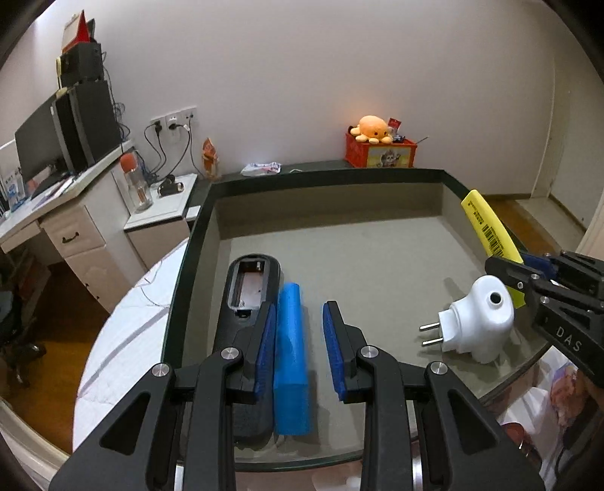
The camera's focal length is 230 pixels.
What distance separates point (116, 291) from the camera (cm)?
78.5 cm
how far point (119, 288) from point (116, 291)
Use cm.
2.4 cm
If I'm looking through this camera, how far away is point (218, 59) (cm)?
72.5 cm
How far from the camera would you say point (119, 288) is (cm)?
78.2 cm
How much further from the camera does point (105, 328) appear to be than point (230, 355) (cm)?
7.9 cm
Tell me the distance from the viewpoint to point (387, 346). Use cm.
14.3 cm
